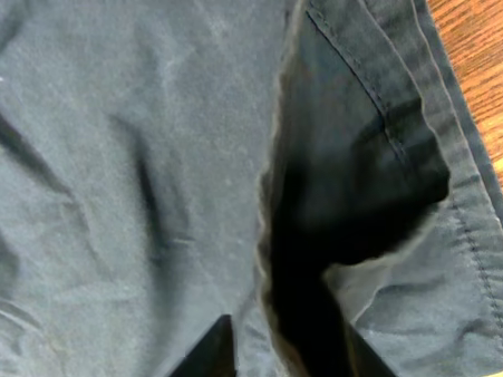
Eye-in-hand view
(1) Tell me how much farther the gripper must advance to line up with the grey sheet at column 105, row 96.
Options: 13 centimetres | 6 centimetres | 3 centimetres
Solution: 6 centimetres
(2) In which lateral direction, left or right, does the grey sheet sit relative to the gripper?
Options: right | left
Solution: left
